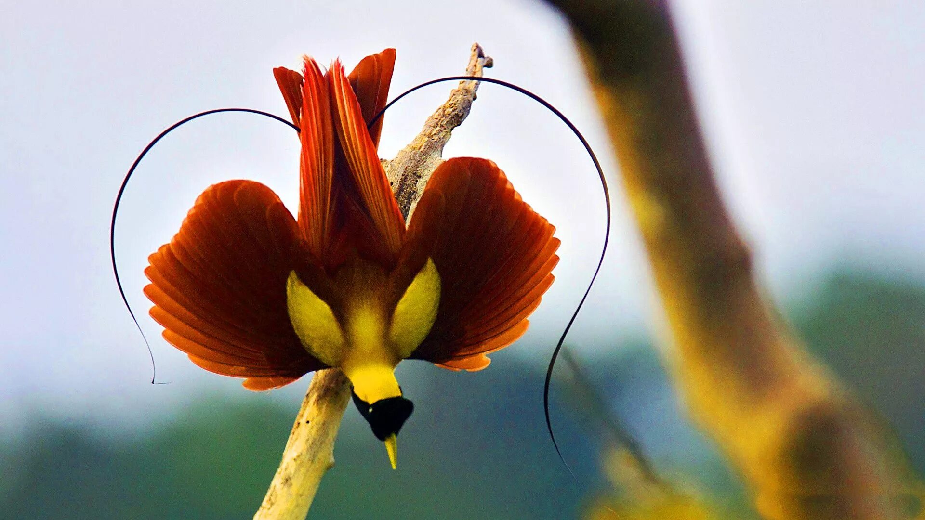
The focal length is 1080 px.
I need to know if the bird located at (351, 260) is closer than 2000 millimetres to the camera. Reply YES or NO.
YES
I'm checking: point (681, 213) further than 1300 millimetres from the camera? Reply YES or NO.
NO
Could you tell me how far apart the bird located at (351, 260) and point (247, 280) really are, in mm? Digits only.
89
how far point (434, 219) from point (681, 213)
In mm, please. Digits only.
257
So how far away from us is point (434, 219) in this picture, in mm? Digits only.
898
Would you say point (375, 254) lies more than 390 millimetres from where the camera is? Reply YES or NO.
YES
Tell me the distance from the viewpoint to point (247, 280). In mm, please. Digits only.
892
